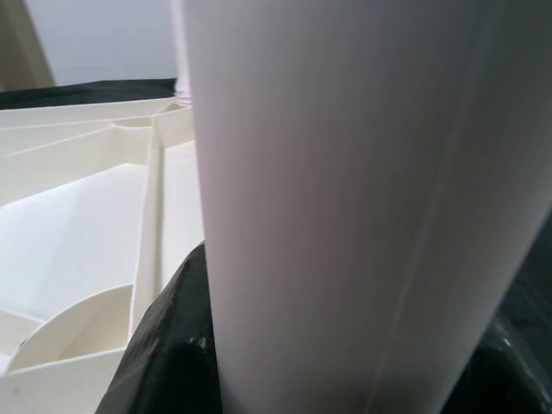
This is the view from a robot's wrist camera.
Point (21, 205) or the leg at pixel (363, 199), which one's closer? the leg at pixel (363, 199)
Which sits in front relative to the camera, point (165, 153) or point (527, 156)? point (527, 156)
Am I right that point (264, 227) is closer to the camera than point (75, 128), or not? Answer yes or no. yes
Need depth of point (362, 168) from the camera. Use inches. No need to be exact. ~2 inches
